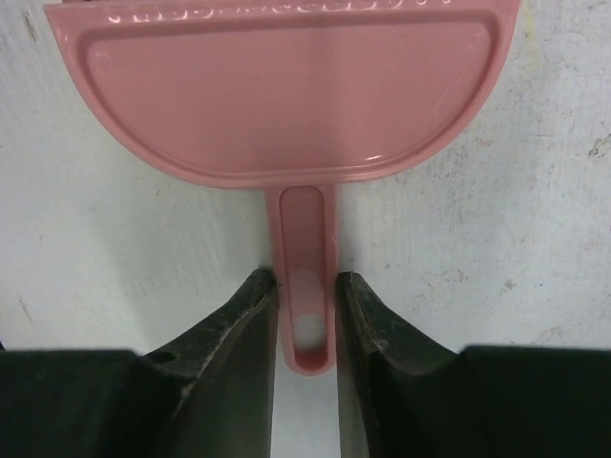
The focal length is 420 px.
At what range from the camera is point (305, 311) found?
0.15 metres

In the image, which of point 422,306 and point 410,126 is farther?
point 422,306

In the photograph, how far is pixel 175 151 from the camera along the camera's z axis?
12.2 centimetres

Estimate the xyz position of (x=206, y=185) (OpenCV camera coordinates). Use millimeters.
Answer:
(-30, -13, 127)

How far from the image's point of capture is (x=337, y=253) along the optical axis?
14.3cm

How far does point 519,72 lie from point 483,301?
84 mm

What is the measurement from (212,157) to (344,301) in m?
0.06

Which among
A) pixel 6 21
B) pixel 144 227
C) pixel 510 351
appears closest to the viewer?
pixel 510 351

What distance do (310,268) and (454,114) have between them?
0.223 ft

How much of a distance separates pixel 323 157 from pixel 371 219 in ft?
0.10

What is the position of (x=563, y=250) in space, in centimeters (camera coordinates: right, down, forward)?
(9.6, 0.8, 15.1)

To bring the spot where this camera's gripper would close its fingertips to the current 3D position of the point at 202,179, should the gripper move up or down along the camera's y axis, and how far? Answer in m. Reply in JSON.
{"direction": "up", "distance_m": 0.033}

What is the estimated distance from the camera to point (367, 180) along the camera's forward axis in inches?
5.07

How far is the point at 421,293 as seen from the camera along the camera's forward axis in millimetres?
156

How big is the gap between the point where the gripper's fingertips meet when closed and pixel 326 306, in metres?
0.01

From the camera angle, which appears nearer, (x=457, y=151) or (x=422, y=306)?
(x=457, y=151)

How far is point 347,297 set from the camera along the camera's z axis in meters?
0.12

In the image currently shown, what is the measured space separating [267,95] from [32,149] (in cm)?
7.4

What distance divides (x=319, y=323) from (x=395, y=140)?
0.07m

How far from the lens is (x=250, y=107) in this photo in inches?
4.62

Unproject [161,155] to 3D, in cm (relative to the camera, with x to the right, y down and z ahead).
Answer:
(-4.2, -2.2, 12.2)

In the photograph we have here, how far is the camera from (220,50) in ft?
0.36

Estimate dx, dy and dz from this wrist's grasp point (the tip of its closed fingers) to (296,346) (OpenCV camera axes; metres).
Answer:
(-0.004, 0.028, 0.013)

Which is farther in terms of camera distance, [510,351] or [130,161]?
[130,161]

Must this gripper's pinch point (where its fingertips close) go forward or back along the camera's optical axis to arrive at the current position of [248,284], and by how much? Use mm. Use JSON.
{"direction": "back", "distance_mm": 26}

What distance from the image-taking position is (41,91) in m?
0.12

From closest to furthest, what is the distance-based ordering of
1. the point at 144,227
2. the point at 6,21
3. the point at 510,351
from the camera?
1. the point at 510,351
2. the point at 6,21
3. the point at 144,227
